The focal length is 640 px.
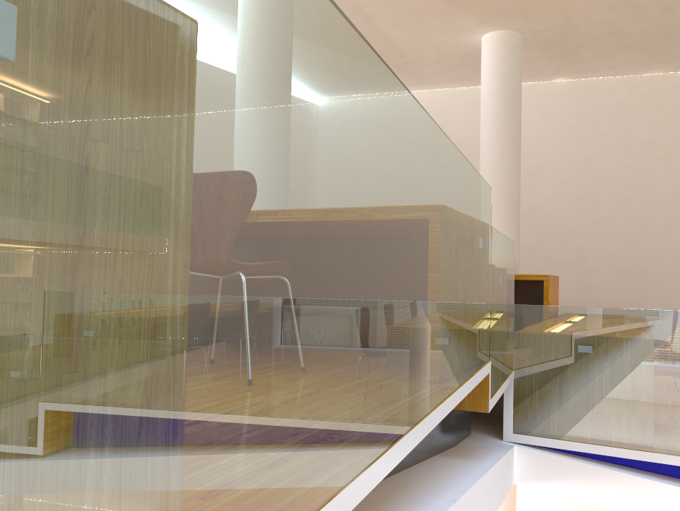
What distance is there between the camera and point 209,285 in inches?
25.7

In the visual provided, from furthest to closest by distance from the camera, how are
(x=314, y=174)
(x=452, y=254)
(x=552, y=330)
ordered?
(x=552, y=330)
(x=452, y=254)
(x=314, y=174)

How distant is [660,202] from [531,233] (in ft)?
4.98

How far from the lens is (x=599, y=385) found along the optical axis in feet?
11.8

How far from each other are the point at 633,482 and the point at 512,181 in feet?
12.4

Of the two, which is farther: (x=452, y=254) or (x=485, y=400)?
(x=485, y=400)

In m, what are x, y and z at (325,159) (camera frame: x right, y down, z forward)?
(-0.02, -0.14, 0.95)

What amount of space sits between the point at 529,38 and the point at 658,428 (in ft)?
15.5

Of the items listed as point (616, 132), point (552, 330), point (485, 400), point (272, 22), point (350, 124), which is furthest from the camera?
point (616, 132)

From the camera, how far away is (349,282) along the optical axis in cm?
106

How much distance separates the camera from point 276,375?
80 centimetres

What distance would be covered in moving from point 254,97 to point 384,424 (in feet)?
2.49

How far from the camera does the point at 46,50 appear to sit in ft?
1.48

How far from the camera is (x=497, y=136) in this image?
6.65 meters

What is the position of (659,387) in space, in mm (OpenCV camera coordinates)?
(1725, 711, 3441)

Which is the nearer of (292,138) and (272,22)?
(272,22)

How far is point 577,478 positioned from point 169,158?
360 cm

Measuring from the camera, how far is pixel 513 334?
12.6ft

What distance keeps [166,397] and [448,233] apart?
1.40 m

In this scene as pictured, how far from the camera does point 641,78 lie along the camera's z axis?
7694mm

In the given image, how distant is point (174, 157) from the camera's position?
0.59 meters

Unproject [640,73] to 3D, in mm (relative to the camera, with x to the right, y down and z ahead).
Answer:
(3617, -2180, 7673)

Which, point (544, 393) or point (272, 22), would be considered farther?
point (544, 393)
